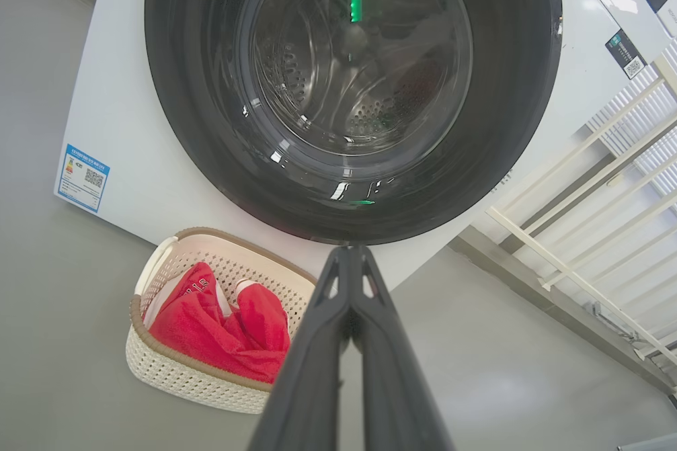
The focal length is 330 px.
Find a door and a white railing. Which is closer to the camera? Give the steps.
Door: at (350, 101), depth ≈ 47.3 cm
White railing: at (625, 235), depth ≈ 153.8 cm
Depths: 47.3 < 153.8
Closer to the camera: door
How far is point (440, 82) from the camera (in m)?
0.422
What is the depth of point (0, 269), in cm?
40.9
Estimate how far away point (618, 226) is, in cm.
154.7
